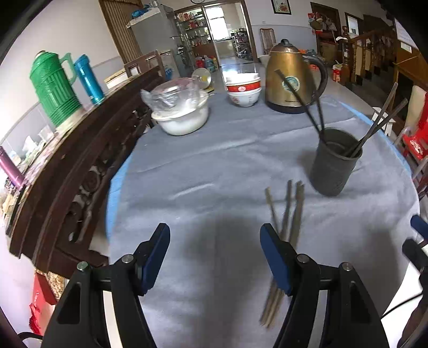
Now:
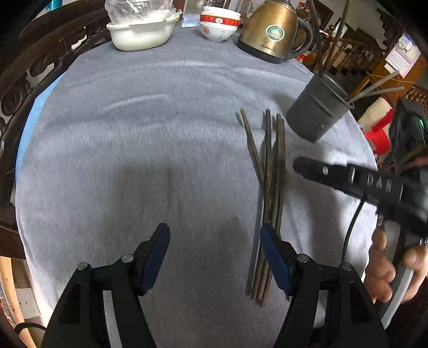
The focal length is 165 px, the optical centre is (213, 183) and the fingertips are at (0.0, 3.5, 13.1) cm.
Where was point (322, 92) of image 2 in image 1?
[328, 156]
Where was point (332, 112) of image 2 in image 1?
[341, 170]
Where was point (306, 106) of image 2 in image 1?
[320, 169]
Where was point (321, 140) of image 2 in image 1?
[344, 189]
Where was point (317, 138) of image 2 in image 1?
[338, 191]
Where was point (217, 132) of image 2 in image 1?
[251, 210]
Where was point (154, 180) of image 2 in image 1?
[206, 244]
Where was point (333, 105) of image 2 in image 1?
[340, 164]
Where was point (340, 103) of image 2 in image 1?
[344, 161]
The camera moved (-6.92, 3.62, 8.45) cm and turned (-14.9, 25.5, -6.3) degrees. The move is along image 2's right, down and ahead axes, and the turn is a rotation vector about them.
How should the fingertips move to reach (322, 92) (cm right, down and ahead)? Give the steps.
Match in image 1: (328, 156)
Lens distortion: too large to triangulate
Depth by eye ≈ 16.0 cm
Right of the camera ≈ 14.7 cm
Down from the camera ≈ -12.3 cm
From the fingertips = (right, down, depth) − fingertips = (14.7, -12.3, 16.0) − (0.0, 3.5, 13.1) = (14.7, -15.8, 2.9) cm
Between the fingers? no
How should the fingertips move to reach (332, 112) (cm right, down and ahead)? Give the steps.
Match in image 1: (341, 170)
Lens distortion: too large to triangulate
Depth by eye ≈ 17.0 cm
Right of the camera ≈ 16.8 cm
Down from the camera ≈ -10.1 cm
From the fingertips = (right, down, depth) − fingertips = (16.8, -10.1, 17.0) − (0.0, 3.5, 13.1) = (16.8, -13.6, 3.9) cm
Between the fingers? no
